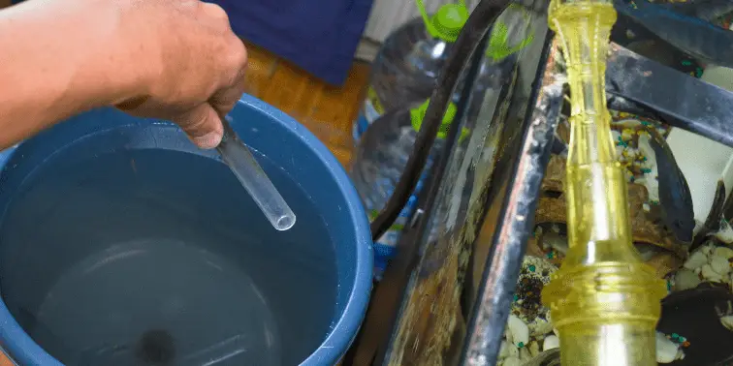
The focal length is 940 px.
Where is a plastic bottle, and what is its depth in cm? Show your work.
Position in the image: (390, 167)
Edges: (374, 275), (405, 108)
Apparent span = √((405 − 374)² + (275 − 108)²) = 170 px
Physical span ≈ 27.0 cm
Distance = focal length × physical span / apparent span = 940 × 27.0 / 170 = 149.3 cm
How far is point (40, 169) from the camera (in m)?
1.009
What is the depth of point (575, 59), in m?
0.843
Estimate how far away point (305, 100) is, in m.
1.676
